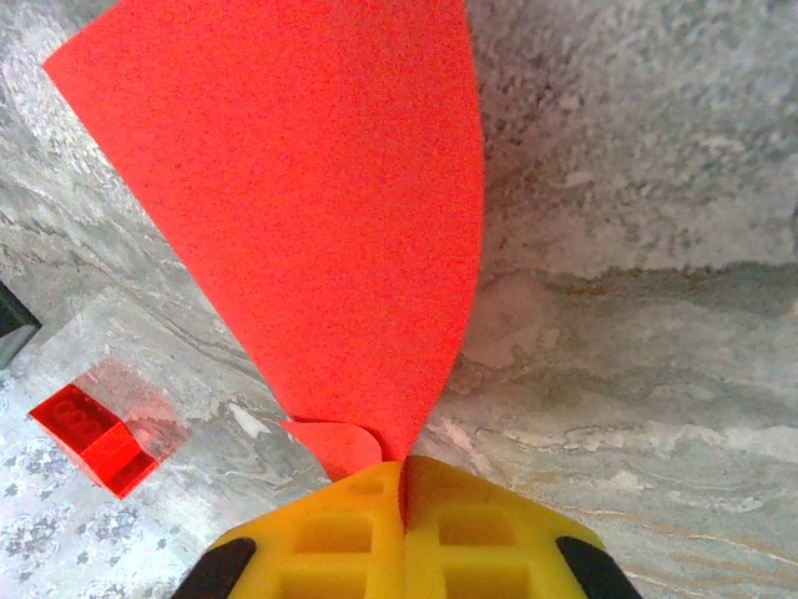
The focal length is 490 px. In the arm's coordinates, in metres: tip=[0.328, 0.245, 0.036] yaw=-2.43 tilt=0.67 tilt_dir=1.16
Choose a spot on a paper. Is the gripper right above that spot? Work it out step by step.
Paper: at (294, 140)
Where the gripper would land: (458, 414)
Offset right in the picture ≈ -0.029 m
Offset up in the picture ≈ 0.057 m
Picture right, in the arm's axes = (cos(yaw), sin(yaw)) = (cos(-2.43), sin(-2.43)) = (-0.757, -0.653)
Picture up, in the arm's axes = (-sin(yaw), cos(yaw)) = (0.653, -0.757)
Move = offset right × picture right + offset up × picture up = -0.029 × (-0.757, -0.653) + 0.057 × (0.653, -0.757) = (0.059, -0.024) m
New position = tip + move = (0.328, 0.245) + (0.059, -0.024) = (0.387, 0.221) m
Distance to move = √(0.059² + (-0.024)²) = 0.064 m
Lined up (within 0.02 m)? 0.064 ≥ 0.02, so no
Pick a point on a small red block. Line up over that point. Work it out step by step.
Small red block: at (87, 431)
Where the gripper would land: (458, 414)
Offset right in the picture ≈ -0.260 m
Offset up in the picture ≈ -0.193 m
Picture right, in the arm's axes = (cos(yaw), sin(yaw)) = (cos(-2.43), sin(-2.43)) = (-0.757, -0.653)
Picture up, in the arm's axes = (-sin(yaw), cos(yaw)) = (0.653, -0.757)
Move = offset right × picture right + offset up × picture up = -0.260 × (-0.757, -0.653) + (-0.193) × (0.653, -0.757) = (0.071, 0.316) m
New position = tip + move = (0.328, 0.245) + (0.071, 0.316) = (0.399, 0.561) m
Distance to move = √(0.071² + 0.316²) = 0.324 m
Lined up already (within 0.02 m)? 0.324 ≥ 0.02, so no
